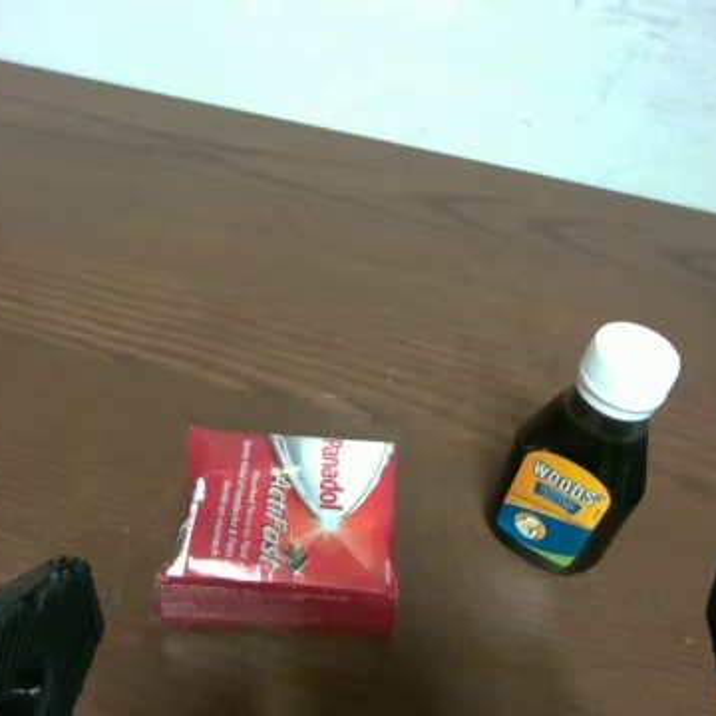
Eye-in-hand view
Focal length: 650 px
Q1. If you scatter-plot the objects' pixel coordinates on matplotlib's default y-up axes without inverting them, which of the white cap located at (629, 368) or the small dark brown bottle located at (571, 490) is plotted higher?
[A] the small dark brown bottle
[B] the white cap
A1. A

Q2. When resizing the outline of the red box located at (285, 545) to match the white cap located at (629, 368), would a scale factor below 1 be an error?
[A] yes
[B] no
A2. B

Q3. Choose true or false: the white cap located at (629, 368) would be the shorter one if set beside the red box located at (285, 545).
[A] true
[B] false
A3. A

